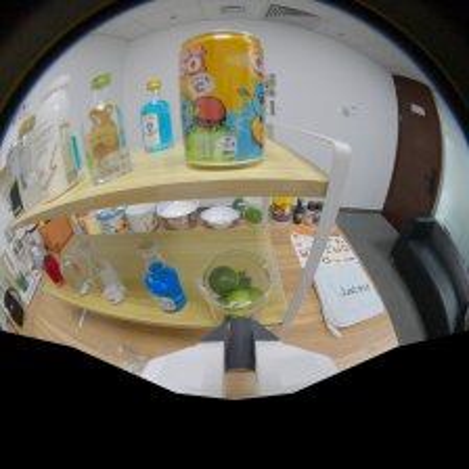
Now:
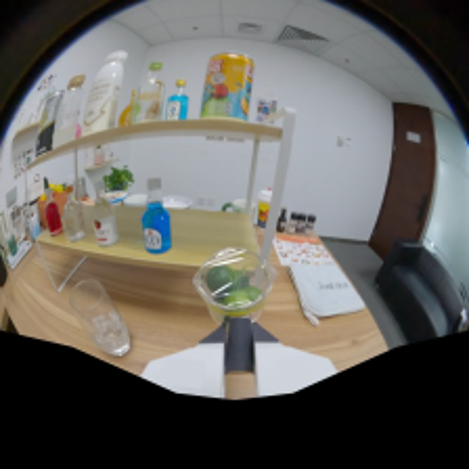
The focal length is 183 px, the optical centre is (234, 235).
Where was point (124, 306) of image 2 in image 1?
[147, 338]
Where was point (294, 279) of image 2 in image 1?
[317, 288]
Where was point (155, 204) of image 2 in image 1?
[158, 267]
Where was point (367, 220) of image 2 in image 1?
[379, 190]
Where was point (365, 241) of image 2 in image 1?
[378, 210]
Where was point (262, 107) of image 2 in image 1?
hidden
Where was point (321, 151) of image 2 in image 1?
[327, 122]
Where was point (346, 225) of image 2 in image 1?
[359, 195]
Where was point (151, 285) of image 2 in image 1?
hidden
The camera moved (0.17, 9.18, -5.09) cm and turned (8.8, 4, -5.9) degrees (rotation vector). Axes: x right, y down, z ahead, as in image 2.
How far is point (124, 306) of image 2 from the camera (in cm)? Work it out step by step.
Same point in image 1: (147, 338)
Lens distortion: too large to triangulate
Depth by eye ~ 31.3 cm
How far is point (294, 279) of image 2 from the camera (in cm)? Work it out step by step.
Same point in image 1: (317, 288)
Lens distortion: too large to triangulate
Depth by eye ~ 44.1 cm
